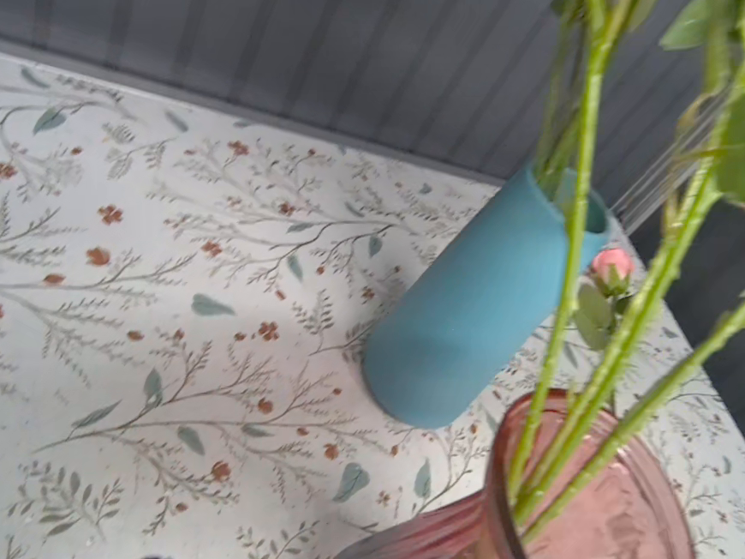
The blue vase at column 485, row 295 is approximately 83mm in width.
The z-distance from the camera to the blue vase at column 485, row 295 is 385mm.
